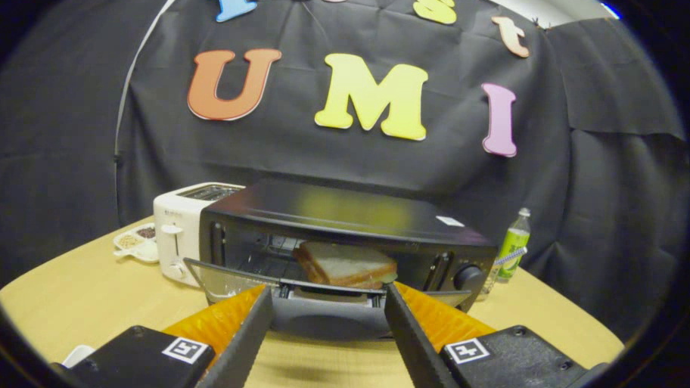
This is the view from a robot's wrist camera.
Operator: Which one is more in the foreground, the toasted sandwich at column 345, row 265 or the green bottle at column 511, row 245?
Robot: toasted sandwich
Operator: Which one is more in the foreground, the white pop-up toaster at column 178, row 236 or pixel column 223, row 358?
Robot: pixel column 223, row 358
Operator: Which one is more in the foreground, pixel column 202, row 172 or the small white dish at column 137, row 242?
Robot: small white dish at column 137, row 242
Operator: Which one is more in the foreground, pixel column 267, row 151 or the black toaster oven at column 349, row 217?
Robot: black toaster oven at column 349, row 217
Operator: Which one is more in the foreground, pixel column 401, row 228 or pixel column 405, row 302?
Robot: pixel column 405, row 302
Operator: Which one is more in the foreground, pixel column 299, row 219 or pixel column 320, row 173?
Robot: pixel column 299, row 219
